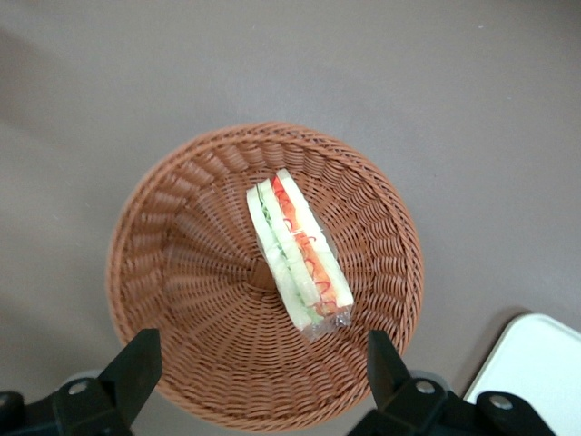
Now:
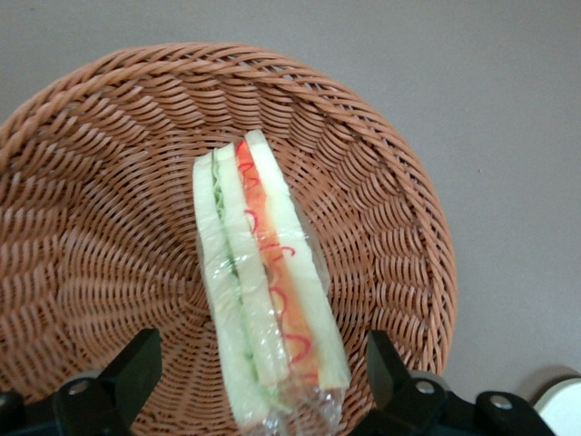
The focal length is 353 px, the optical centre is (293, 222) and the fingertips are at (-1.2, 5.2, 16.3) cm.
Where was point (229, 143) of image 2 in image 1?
[266, 179]
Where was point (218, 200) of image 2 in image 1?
[266, 215]
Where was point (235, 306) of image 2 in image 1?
[286, 271]
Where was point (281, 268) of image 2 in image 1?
[309, 248]
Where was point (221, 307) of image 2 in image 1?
[279, 272]
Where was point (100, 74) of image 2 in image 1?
[190, 149]
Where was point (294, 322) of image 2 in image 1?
[320, 275]
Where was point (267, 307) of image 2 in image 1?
[304, 268]
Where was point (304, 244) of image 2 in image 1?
[320, 234]
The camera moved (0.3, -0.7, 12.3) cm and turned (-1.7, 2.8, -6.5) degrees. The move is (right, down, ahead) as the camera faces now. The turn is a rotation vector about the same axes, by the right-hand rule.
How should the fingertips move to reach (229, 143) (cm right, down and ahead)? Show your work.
In image 1: (266, 179)
Lens distortion: small, but there's too little parallax to triangulate reliably
Depth by eye ≈ 22.8 cm
Right of the camera = (x - centre x) * depth / focal length = (229 - 293) * 22.8 / 353 = -4.1 cm
Down from the camera = (y - centre y) * depth / focal length = (143 - 222) * 22.8 / 353 = -5.1 cm
From the fingertips = (right, down, depth) - fingertips = (-4.1, -5.1, 22.8) - (-1.2, 5.2, 16.3) = (-2.9, -10.3, 6.5) cm
Between the fingers? no
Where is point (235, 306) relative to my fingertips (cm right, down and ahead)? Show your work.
In image 1: (286, 271)
Lens distortion: small
Without the rotation = (286, 271) rotated by (1.7, -2.8, 6.5) degrees = (264, 258)
Parallax in y = 258 - 306 = -48 px
Pixels from centre = 258 - 222 = 36 px
Depth = (focal length * move down - pixels from centre * move ahead) / parallax = (353 * (-0.7) - 36 * 12.3) / (-48) = (-247.1 - 442.8) / (-48) = -689.9 / (-48) = 14.4 cm
Right of the camera = (x - centre x) * depth / focal length = (235 - 293) * 14.4 / 353 = -2.4 cm
Down from the camera = (y - centre y) * depth / focal length = (306 - 222) * 14.4 / 353 = 3.4 cm
From the fingertips = (right, down, depth) - fingertips = (-2.4, 3.4, 14.4) - (-1.2, 5.2, 16.3) = (-1.2, -1.8, -1.9) cm
Between the fingers? no
